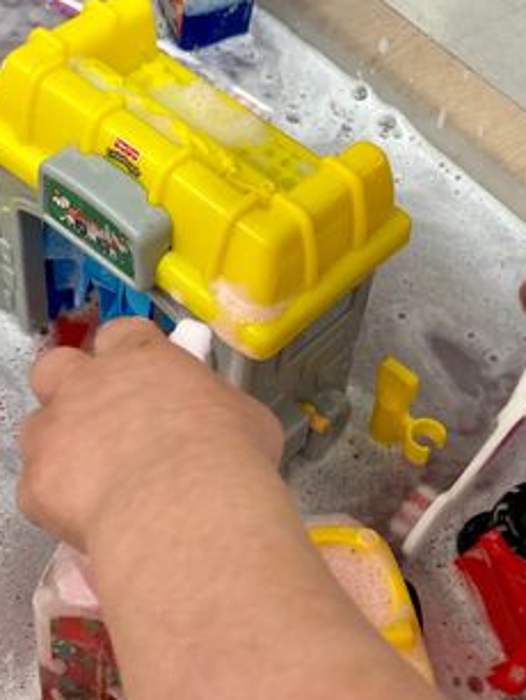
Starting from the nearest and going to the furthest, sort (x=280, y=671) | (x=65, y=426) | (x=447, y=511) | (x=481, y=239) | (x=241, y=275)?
(x=280, y=671) → (x=65, y=426) → (x=241, y=275) → (x=447, y=511) → (x=481, y=239)

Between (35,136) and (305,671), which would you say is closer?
(305,671)

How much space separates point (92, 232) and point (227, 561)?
26cm

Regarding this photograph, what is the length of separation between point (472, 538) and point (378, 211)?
0.53 feet

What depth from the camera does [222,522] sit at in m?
0.30

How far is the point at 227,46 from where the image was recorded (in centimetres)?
80

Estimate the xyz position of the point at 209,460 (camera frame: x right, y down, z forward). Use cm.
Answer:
(-1, 3, 31)

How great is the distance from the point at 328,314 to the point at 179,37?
0.31 m

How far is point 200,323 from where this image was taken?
1.52 feet

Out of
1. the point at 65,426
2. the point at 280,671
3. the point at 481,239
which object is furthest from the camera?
the point at 481,239

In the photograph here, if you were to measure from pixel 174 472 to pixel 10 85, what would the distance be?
0.29 m

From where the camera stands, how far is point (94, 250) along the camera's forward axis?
1.71 ft

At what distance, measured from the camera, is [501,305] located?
70 centimetres

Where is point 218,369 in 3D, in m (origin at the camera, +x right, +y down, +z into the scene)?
(-0.02, 0.01, 0.53)

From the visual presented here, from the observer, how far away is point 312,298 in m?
0.51

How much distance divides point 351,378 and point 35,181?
22 centimetres

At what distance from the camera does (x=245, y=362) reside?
51 centimetres

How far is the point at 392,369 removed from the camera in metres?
0.62

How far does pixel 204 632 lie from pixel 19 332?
0.39m

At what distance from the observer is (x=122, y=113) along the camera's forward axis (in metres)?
0.52

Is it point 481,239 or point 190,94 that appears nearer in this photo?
point 190,94

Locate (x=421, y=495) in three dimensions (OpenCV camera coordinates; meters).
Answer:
(0.08, 0.07, 0.61)
